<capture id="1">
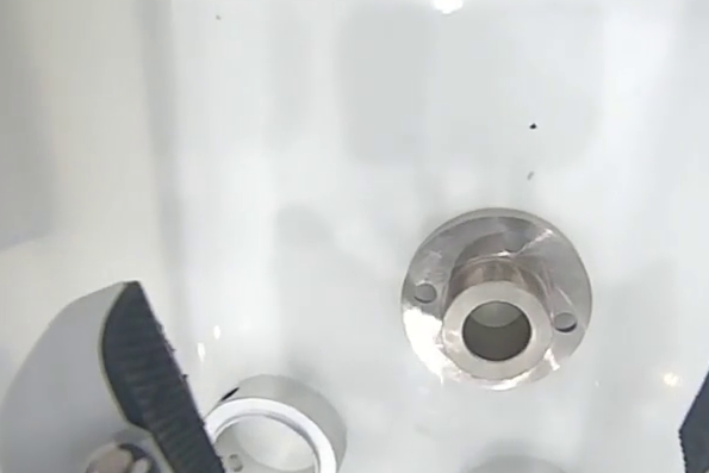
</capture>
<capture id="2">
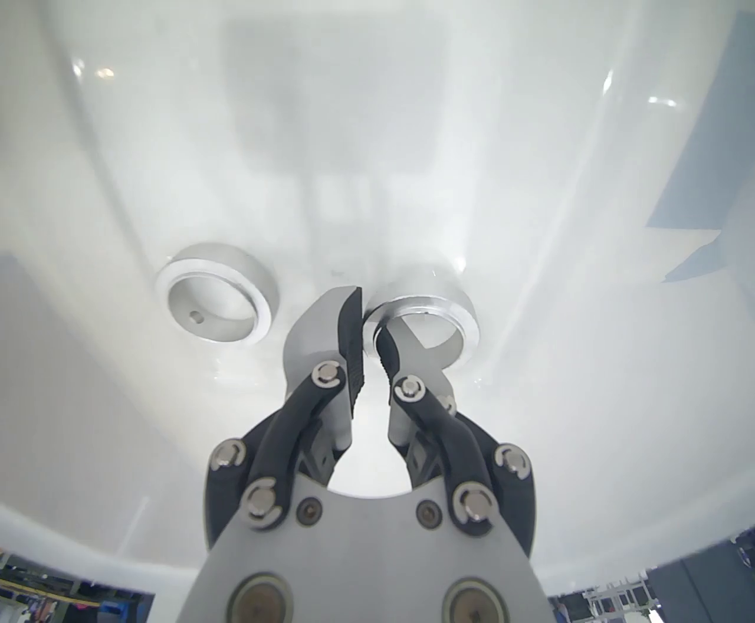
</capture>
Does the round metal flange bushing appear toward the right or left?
Left
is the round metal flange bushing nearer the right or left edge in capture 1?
Right
